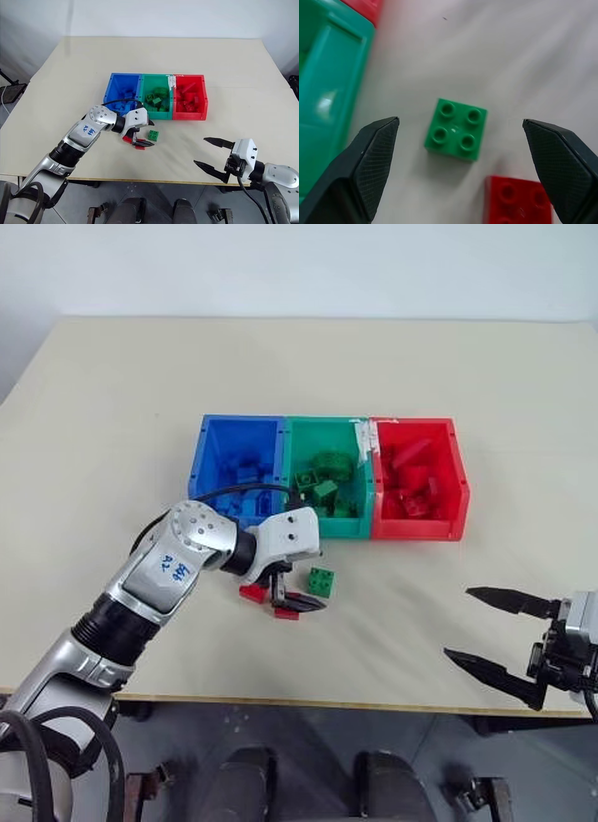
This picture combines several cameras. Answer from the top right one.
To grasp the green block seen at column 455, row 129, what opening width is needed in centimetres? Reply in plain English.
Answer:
The real width of the green block seen at column 455, row 129 is roughly 3.2cm.
